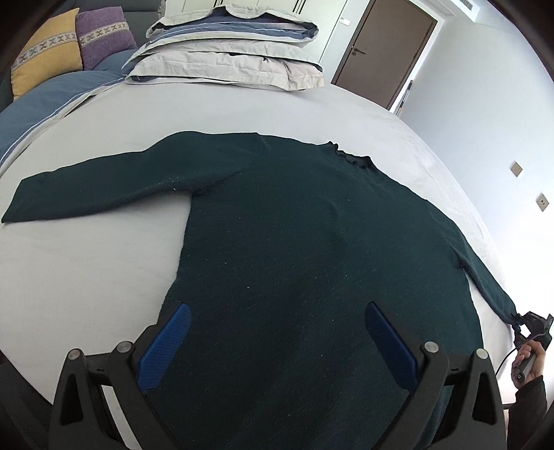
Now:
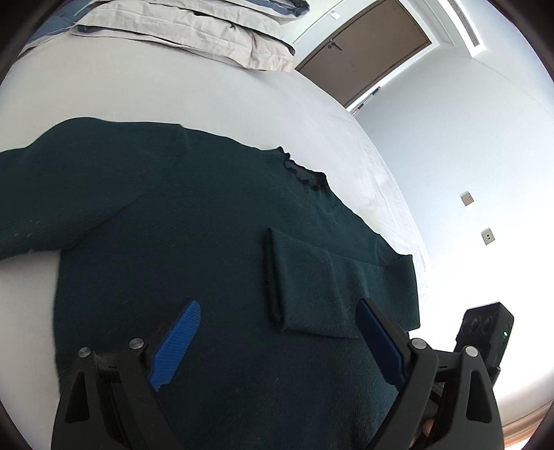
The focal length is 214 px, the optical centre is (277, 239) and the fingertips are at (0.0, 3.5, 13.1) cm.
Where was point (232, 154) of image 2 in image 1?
[297, 148]
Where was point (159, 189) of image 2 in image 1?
[254, 166]
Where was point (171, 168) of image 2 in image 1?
[259, 155]
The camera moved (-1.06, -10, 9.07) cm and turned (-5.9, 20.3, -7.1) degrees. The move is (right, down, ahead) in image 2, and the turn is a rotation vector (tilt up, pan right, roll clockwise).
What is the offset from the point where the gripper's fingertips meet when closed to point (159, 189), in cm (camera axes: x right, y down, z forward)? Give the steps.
In image 1: (254, 166)
Lens distortion: large, but it mostly cancels out here
With the camera's turn undone = (254, 166) rotated by (5.9, -20.3, 7.1) degrees = (180, 123)
Parallax in y = 123 - 189 = -66 px
Pixels from centre = 123 - 239 = -116 px
Depth = (focal length * move down - pixels from centre * move ahead) / parallax = (214 * (-10) - (-116) * 9.07) / (-66) = (-2140 - (-1052.12)) / (-66) = -1087.88 / (-66) = 16.5 cm
Right of the camera ≈ -10.4 cm
Down from the camera ≈ -4.5 cm
Offset = (right, down, depth) - fingertips = (-10.4, -4.5, 16.5) - (0.0, 3.5, 13.1) = (-10.4, -8.0, 3.4) cm
Between the fingers? no
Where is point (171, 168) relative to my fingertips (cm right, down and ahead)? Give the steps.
In image 1: (259, 155)
Lens distortion: large, but it mostly cancels out here
With the camera's turn undone = (259, 155) rotated by (5.9, -20.3, 7.1) degrees = (188, 112)
Parallax in y = 112 - 168 = -56 px
Pixels from centre = 112 - 239 = -127 px
Depth = (focal length * move down - pixels from centre * move ahead) / parallax = (214 * (-10) - (-127) * 9.07) / (-56) = (-2140 - (-1151.89)) / (-56) = -988.11 / (-56) = 17.6 cm
Right of the camera ≈ -9.9 cm
Down from the camera ≈ -6.8 cm
Offset = (right, down, depth) - fingertips = (-9.9, -6.8, 17.6) - (0.0, 3.5, 13.1) = (-9.9, -10.3, 4.5) cm
Between the fingers? no
